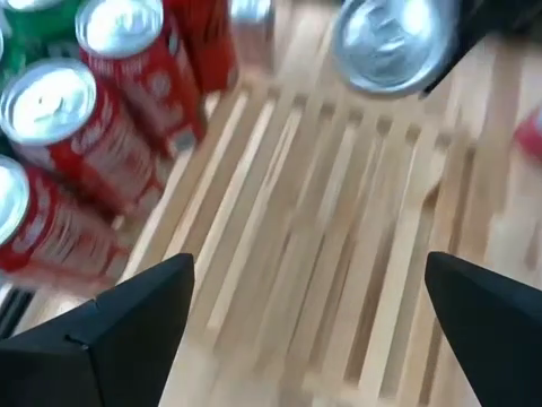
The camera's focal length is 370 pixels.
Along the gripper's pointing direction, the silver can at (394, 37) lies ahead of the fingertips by 4.6 in.
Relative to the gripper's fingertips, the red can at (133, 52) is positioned 3.8 in to the left, 2.7 in up and 5.4 in forward.
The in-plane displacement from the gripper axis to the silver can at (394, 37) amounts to 2.0 in to the right and 2.9 in up.
